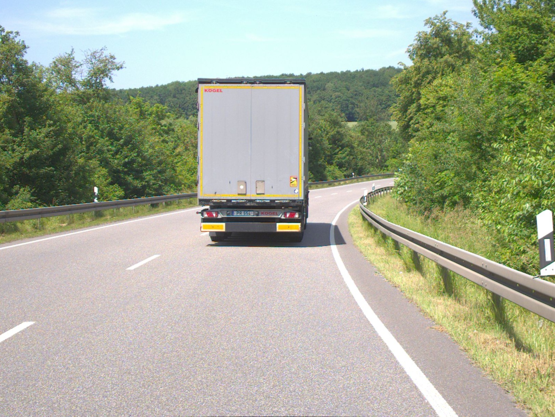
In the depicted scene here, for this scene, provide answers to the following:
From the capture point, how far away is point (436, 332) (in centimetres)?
1236

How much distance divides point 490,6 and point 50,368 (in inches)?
1368

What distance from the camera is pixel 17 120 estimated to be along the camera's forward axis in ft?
153

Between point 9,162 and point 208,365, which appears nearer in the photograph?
point 208,365

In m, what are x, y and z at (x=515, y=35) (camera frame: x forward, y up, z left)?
(39.40, 5.66, -7.88)

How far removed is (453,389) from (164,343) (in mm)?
3398

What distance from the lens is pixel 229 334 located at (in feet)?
39.6

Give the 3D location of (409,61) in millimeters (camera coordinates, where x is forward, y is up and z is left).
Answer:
(72500, 8865, -8055)

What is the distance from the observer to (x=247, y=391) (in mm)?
8861

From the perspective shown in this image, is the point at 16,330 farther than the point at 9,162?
No

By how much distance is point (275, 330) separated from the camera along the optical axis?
12436 mm

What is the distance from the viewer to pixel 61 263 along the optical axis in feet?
73.0

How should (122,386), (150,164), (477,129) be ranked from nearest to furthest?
(122,386), (477,129), (150,164)

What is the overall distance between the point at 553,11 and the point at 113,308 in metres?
30.2

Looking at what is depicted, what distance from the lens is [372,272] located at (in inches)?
809

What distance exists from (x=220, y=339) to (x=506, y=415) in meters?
4.24

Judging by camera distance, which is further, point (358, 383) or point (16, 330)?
point (16, 330)

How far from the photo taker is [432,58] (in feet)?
235

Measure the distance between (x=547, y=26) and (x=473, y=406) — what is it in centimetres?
3134

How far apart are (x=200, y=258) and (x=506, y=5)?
2145 cm

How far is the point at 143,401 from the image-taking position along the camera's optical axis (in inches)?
324

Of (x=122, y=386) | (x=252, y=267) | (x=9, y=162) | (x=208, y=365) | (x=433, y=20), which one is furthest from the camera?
(x=433, y=20)

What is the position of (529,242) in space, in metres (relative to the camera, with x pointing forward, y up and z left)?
(21.51, -0.61, -4.54)
